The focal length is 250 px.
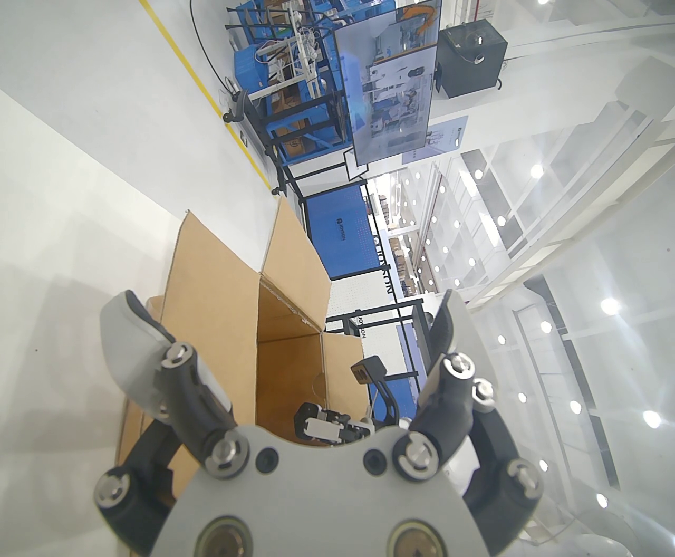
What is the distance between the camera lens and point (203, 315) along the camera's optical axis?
0.180 metres

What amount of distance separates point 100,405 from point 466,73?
413.9cm

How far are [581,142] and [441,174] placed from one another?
2.104 m

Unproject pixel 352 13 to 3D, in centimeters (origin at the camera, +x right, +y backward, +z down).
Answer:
(39.5, -311.0, -356.9)

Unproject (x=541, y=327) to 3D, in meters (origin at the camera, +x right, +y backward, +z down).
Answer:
(4.034, -4.460, 0.814)

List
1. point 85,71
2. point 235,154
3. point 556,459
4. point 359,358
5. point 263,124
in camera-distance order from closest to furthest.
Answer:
point 359,358
point 85,71
point 235,154
point 263,124
point 556,459

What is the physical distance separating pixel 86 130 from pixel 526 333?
6.467 m

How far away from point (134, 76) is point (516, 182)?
5.345 meters

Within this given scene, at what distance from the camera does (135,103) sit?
1174 mm

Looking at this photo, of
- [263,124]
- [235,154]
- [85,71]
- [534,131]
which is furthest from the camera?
[534,131]

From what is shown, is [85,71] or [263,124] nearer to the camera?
[85,71]

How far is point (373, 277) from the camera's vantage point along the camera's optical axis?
3.307 metres

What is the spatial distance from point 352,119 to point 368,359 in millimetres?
2674

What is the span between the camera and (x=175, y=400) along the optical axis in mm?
72

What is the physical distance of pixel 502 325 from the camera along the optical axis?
515.5cm

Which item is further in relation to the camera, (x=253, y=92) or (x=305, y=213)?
(x=305, y=213)

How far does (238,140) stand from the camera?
2278 millimetres

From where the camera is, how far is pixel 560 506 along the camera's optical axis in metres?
4.078

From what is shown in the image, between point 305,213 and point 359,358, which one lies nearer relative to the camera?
point 359,358

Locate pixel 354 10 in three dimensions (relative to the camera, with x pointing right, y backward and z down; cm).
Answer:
(42.5, -311.1, -362.2)

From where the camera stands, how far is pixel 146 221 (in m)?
0.347

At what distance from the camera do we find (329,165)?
350.3cm

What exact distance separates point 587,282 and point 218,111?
219.98 inches
